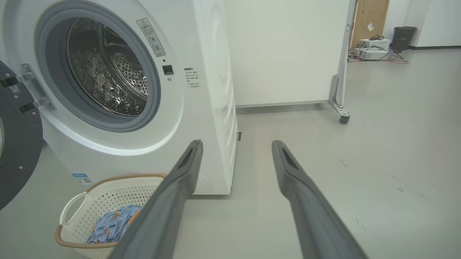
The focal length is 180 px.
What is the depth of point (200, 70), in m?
0.40
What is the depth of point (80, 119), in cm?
52.7
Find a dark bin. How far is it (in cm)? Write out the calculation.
Position in the image: (401, 35)
Endpoints: (393, 34), (410, 41)
Apparent size = sqrt((410 - 393)**2 + (41 - 34)**2) = 18 px
Actual size ~ 24.1 cm
Distance = focal length * actual size / apparent size = 180 * 24.1 / 18 = 241.0 cm
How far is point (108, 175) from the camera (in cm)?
62.4
